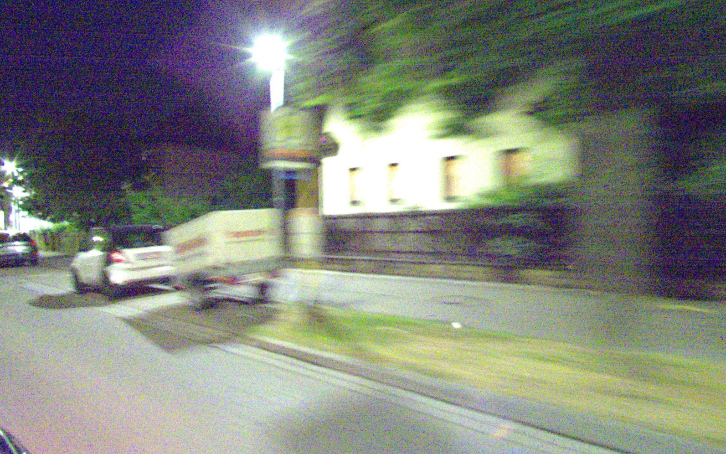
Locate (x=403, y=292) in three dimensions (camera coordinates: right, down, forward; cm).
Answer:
(76, 121, 856)

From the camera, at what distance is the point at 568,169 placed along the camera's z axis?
11.1m

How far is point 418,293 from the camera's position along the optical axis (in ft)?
27.8

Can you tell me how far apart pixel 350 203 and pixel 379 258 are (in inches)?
230

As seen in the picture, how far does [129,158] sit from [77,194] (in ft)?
13.0

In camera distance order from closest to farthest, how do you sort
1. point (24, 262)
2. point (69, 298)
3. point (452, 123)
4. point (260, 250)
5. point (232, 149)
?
1. point (452, 123)
2. point (260, 250)
3. point (69, 298)
4. point (24, 262)
5. point (232, 149)

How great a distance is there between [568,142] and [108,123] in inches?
1007

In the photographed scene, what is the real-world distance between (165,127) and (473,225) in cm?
3015

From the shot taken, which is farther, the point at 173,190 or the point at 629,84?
the point at 173,190

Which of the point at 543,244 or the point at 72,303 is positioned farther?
the point at 72,303

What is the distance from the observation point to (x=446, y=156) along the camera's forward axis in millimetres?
13538

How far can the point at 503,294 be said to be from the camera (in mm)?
7892

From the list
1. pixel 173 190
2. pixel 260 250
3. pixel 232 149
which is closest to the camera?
pixel 260 250

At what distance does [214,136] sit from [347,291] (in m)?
27.7

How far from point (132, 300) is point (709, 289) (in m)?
10.4

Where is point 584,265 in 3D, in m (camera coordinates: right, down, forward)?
(3.95, 0.66, 7.97)

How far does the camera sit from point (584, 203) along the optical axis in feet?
25.9

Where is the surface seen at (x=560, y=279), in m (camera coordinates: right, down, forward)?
(3.59, 0.92, 8.14)

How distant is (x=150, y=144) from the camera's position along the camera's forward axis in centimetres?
3010

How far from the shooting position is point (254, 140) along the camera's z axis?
3612 centimetres

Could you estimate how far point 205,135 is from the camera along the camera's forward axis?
109ft

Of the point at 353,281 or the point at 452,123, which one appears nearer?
the point at 452,123

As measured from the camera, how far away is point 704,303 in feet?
21.2
